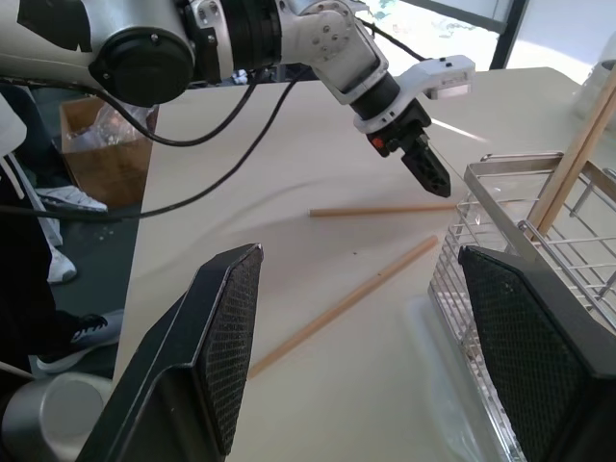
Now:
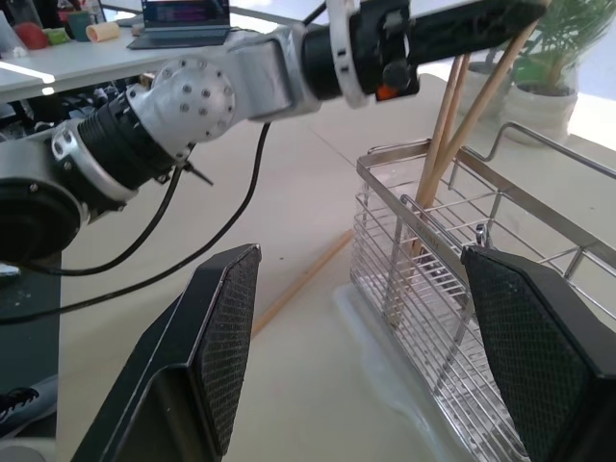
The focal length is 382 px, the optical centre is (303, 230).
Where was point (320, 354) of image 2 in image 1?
[381, 368]
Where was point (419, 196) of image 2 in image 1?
[533, 219]
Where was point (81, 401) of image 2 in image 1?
hidden
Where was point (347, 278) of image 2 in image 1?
[425, 290]
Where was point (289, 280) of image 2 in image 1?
[359, 279]
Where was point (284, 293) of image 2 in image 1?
[352, 291]
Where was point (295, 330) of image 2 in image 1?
[358, 335]
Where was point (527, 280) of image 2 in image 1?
on the gripper
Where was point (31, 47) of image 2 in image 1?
out of view
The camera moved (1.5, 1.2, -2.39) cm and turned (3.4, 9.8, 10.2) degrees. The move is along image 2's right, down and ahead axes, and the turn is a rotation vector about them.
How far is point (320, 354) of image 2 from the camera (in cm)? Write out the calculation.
Same point in image 1: (381, 368)
Lens distortion: small
With the camera's turn undone = (381, 368) rotated by (-3.4, -9.8, -10.2) degrees = (341, 380)
Shift in y = 380 - 354 = 26 px
Pixels from centre = 380 - 230 = 150 px
Depth = (focal length × move down - pixels from centre × move ahead) / shift = (382 × 1.2 - 150 × (-2.39)) / 26 = (458.4 - (-358.5)) / 26 = 816.9 / 26 = 31.4 cm
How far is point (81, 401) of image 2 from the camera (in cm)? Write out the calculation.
Same point in image 1: hidden, so can't triangulate
Depth by eye ≈ 29.0 cm
